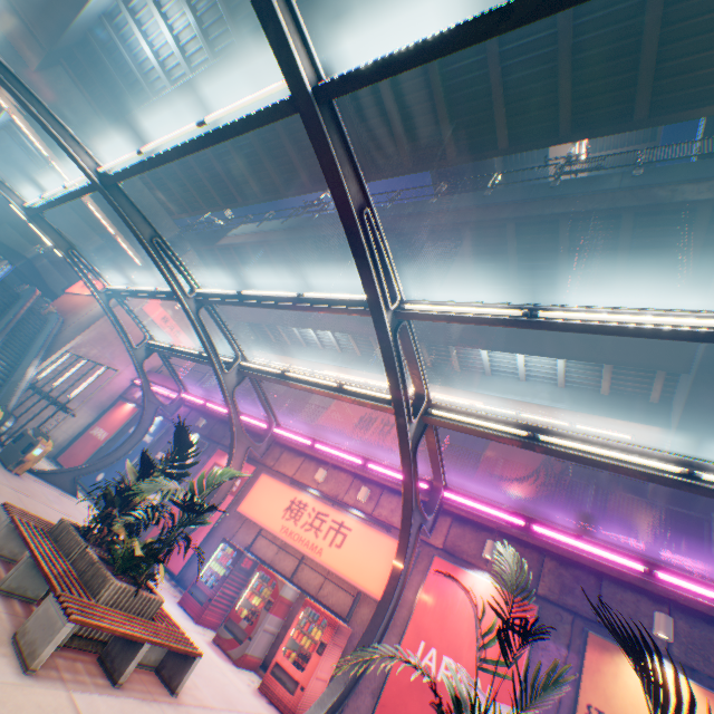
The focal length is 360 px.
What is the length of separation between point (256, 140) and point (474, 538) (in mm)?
17750

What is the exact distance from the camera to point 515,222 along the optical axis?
13062 millimetres

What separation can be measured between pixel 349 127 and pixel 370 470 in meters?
12.5

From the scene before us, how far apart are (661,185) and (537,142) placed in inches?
164

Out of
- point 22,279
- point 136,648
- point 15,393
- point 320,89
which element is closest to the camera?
point 320,89

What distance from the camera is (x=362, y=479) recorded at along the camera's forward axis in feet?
40.7

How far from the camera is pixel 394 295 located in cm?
673

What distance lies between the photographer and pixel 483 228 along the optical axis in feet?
46.7

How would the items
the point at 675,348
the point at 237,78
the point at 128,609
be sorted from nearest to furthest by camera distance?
1. the point at 128,609
2. the point at 675,348
3. the point at 237,78

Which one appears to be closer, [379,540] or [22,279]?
[379,540]

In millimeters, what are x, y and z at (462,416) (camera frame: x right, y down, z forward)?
(2379, 1347, 8055)

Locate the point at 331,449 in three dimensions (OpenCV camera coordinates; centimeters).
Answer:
(-88, 324, 1259)

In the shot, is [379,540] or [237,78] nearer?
[379,540]

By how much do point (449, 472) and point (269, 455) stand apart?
24.0 ft

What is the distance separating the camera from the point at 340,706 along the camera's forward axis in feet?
23.2

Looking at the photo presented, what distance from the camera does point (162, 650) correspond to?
616cm

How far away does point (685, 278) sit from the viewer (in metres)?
11.5

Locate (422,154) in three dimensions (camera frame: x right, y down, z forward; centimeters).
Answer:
(244, -758, 1337)

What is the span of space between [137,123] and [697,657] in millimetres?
26302

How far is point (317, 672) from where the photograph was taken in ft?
27.1

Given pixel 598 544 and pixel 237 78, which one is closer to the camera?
pixel 598 544

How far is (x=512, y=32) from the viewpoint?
9633 mm

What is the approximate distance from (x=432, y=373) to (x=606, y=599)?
1393 cm
